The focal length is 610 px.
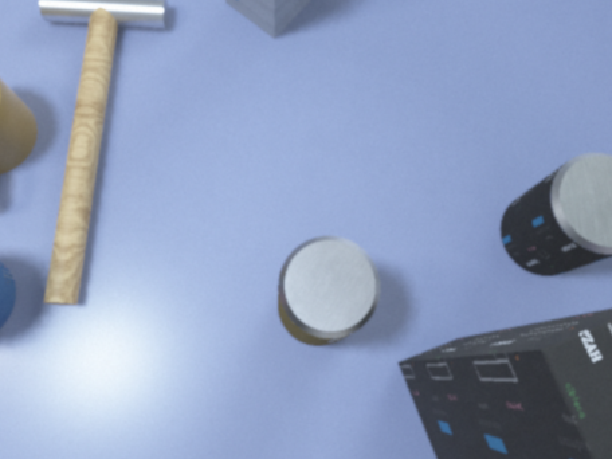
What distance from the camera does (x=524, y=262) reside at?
0.507m

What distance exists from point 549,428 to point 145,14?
46.4 centimetres

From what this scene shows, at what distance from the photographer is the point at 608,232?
1.378 feet

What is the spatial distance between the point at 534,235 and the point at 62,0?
0.449 meters

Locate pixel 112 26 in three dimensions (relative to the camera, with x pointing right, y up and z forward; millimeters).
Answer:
(-174, 182, 536)

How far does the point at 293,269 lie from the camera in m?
0.392

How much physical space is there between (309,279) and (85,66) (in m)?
0.292

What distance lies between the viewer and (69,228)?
488 millimetres

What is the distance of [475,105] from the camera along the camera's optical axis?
55.8cm

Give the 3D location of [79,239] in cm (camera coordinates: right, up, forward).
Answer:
(-18.2, -0.8, 49.1)

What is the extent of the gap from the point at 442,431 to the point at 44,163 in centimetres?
38.9

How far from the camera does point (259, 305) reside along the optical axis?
507 millimetres

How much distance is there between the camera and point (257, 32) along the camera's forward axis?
56.4 cm

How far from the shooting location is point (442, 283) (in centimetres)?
51.8

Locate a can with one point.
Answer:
(326, 290)

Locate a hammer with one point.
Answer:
(87, 120)
